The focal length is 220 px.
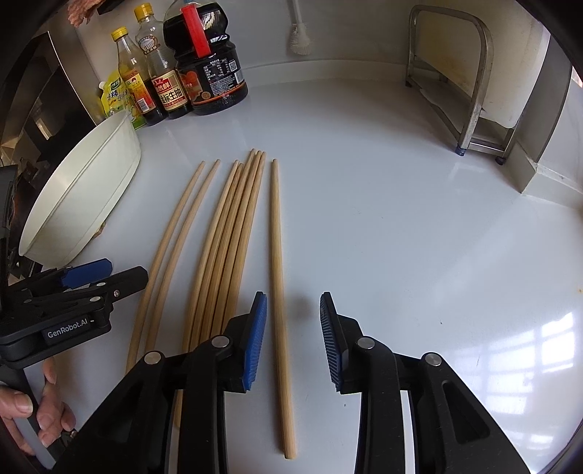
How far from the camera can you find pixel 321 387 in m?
0.111

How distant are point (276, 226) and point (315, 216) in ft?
0.101

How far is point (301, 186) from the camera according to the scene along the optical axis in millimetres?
185

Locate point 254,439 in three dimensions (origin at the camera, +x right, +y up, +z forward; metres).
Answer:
(-0.023, -0.115, 0.097)

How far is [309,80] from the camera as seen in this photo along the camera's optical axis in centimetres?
31.6

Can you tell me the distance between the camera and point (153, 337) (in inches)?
5.38

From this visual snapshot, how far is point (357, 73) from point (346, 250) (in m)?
0.347

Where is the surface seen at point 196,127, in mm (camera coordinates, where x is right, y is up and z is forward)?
(-146, 184, 284)

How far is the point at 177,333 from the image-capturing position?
0.449 ft

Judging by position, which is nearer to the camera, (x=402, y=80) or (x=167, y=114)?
(x=402, y=80)

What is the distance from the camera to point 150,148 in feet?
0.942

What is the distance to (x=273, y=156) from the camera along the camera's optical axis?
0.211m

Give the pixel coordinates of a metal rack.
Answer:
(470, 87)

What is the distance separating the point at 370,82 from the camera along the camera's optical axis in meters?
0.293

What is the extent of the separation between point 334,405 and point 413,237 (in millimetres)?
125

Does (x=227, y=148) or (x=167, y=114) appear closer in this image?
(x=227, y=148)

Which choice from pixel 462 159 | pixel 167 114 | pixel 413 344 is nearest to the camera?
pixel 413 344

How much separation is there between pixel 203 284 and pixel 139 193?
0.583 feet

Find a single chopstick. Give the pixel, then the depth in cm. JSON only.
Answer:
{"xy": [279, 292], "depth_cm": 14.1}
